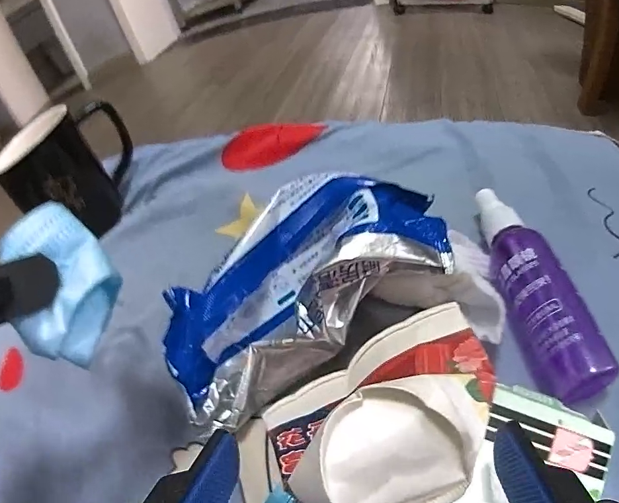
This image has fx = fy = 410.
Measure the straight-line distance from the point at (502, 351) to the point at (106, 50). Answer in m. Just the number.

2.248

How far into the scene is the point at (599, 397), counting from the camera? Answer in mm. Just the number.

136

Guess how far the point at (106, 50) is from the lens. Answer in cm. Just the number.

174.0

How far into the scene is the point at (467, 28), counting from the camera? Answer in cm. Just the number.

104.2

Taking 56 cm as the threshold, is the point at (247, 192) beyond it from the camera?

Nope

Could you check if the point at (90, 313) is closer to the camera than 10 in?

Yep

